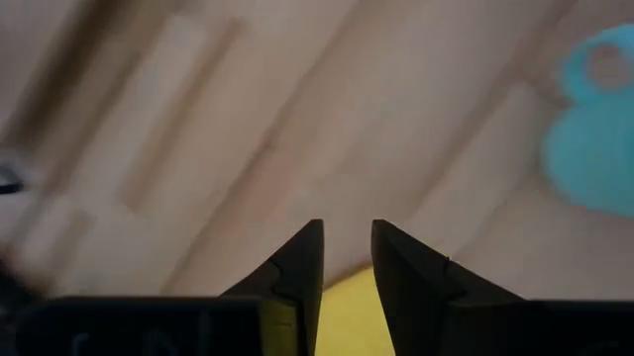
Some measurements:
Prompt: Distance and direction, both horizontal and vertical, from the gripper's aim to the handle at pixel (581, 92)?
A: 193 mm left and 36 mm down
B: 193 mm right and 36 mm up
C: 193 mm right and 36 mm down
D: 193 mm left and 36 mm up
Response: B

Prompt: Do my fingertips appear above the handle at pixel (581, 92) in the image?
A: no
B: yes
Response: A

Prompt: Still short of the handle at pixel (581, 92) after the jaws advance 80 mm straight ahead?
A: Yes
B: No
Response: A

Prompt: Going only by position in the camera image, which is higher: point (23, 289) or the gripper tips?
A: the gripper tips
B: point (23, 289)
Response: A

